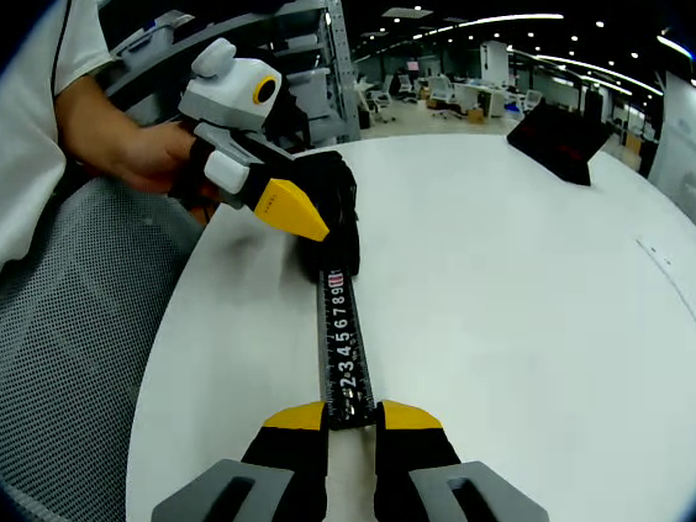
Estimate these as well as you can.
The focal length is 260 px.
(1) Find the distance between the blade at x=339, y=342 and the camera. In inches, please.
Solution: The blade at x=339, y=342 sits 5.5 in from the camera.
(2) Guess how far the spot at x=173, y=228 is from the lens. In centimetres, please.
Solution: The spot at x=173, y=228 has a depth from the camera of 28.1 cm.
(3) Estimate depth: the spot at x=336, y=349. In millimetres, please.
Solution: From where the picture was taken, the spot at x=336, y=349 is about 134 mm away.
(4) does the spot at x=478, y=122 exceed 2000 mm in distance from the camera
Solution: yes
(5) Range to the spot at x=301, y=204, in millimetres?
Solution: Looking through the camera, the spot at x=301, y=204 is about 169 mm away.
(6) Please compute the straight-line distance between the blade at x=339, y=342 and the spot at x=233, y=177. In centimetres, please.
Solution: Measured in 3D, the distance from the blade at x=339, y=342 to the spot at x=233, y=177 is 12.6 cm.
